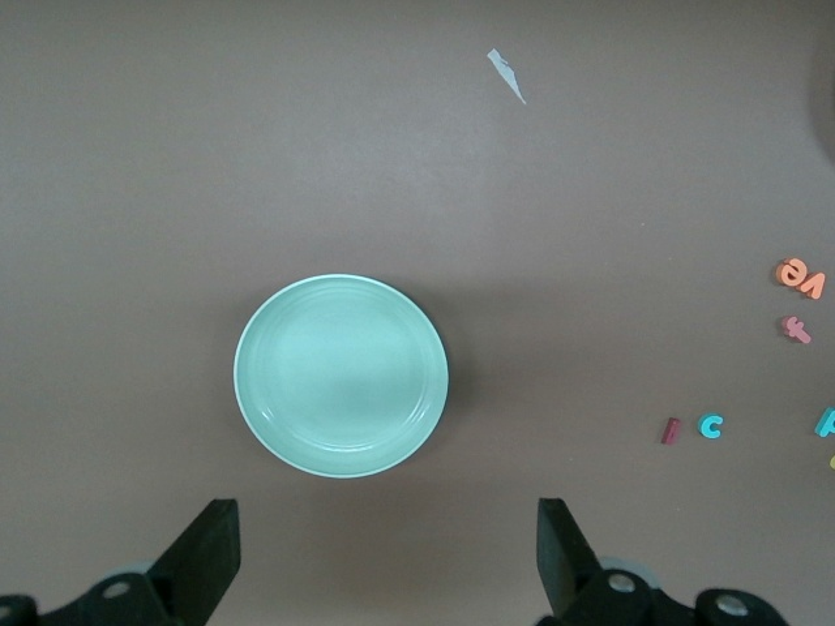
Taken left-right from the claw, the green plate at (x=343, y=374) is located 2.6 inches to the left.
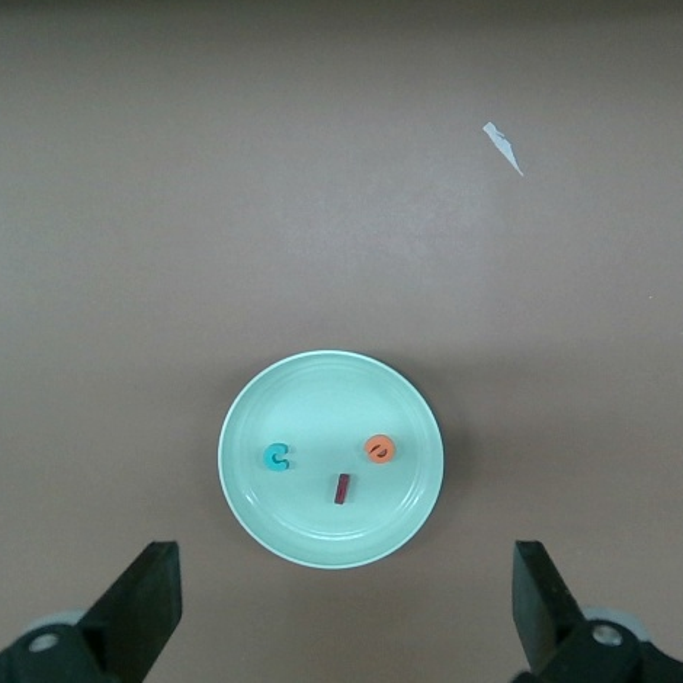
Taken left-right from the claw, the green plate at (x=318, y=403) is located 1.9 inches to the left.
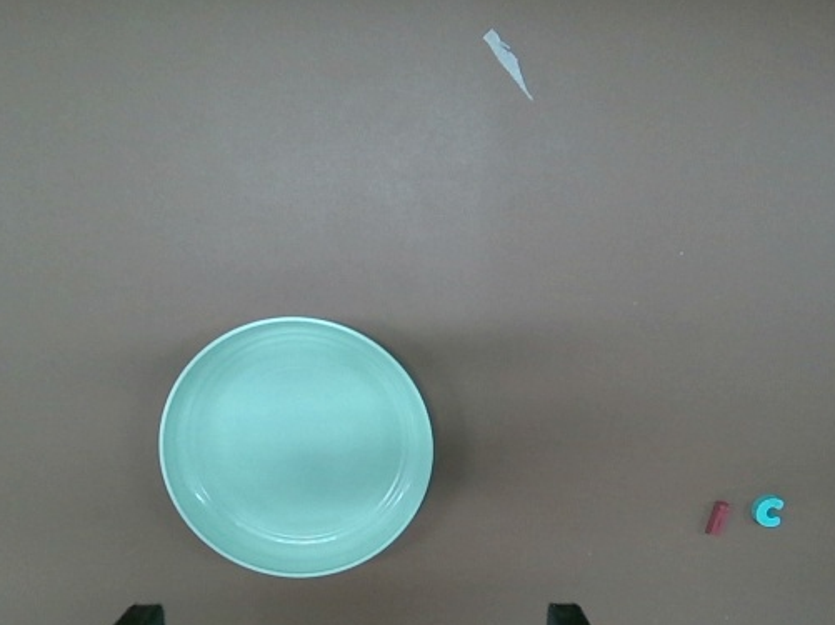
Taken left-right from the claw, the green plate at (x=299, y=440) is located 2.6 inches to the left.
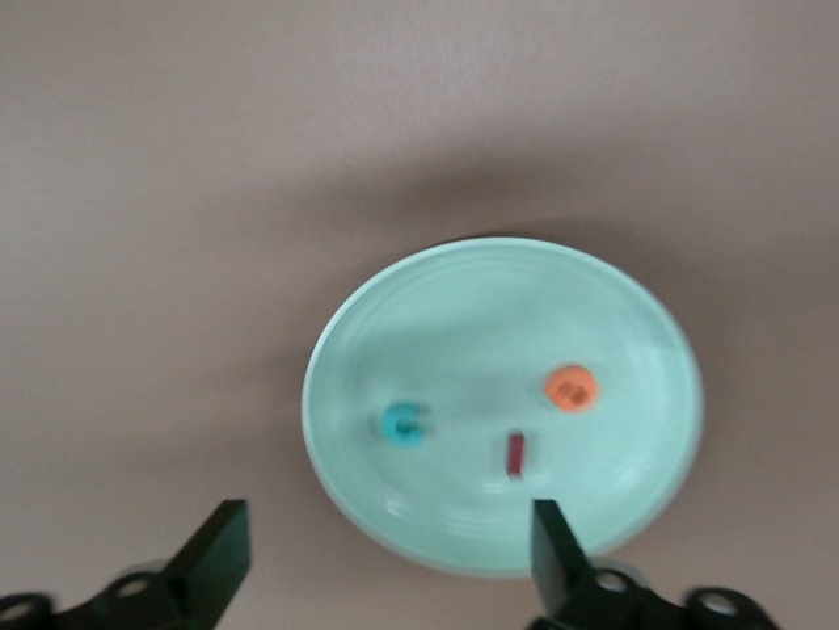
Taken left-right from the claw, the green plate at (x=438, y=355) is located 0.7 inches to the right.
